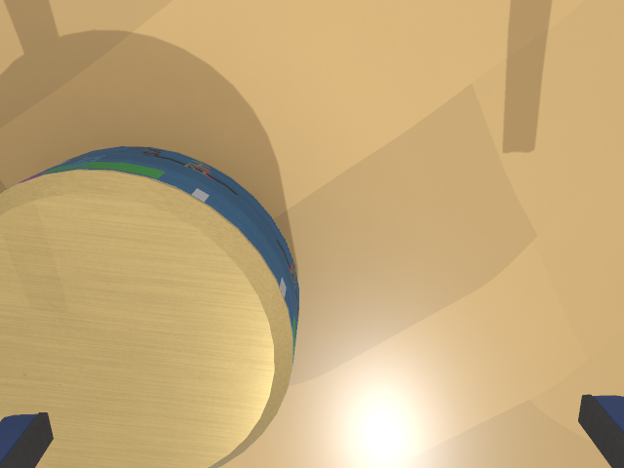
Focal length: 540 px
Looking at this photo, would you say the can at column 143, row 310 is nearer to the camera than the surface at column 356, row 197? (yes/no) Answer: yes
The surface at column 496, row 131 — depth? Answer: 0.140 m
Roughly how far is the can at column 143, row 310 from the surface at column 481, row 259 in the actual scene? Answer: 0.091 m
